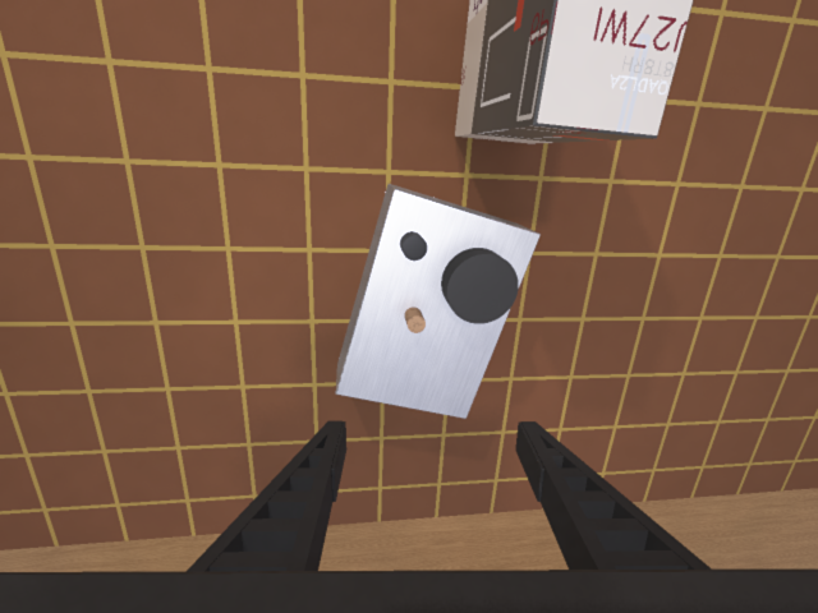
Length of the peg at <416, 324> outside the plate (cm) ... 1.2
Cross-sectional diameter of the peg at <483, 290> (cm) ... 3.4
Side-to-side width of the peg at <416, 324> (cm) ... 0.9
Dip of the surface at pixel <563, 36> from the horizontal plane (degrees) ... 0
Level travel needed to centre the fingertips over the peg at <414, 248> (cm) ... 3.1
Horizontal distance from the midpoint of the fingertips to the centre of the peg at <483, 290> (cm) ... 4.1
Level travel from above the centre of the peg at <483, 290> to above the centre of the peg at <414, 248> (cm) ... 3.7
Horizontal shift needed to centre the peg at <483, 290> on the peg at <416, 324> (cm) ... 3.5
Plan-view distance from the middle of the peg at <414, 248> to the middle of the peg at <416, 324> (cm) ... 3.6
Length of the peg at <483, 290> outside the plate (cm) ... 1.3
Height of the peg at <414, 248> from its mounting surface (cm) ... 1.0
